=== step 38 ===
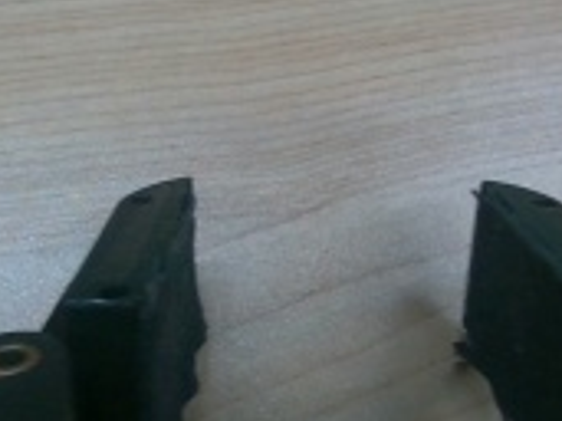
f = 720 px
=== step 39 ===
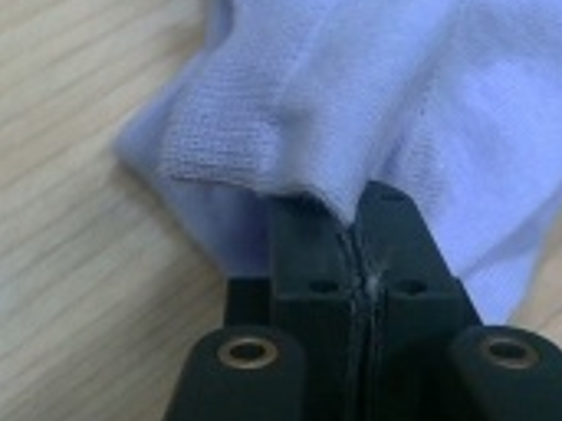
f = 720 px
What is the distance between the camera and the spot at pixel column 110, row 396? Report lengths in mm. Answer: 112 mm
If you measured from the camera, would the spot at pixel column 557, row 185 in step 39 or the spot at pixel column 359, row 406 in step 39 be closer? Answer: the spot at pixel column 359, row 406 in step 39
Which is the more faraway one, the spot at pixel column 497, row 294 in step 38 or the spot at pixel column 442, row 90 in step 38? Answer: the spot at pixel column 442, row 90 in step 38
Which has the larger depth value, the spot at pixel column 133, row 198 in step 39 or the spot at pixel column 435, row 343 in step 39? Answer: the spot at pixel column 133, row 198 in step 39
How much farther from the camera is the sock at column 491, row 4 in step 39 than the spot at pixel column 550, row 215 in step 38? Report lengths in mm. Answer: 41 mm
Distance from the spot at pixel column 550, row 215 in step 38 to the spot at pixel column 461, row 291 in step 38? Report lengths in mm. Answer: 33 mm
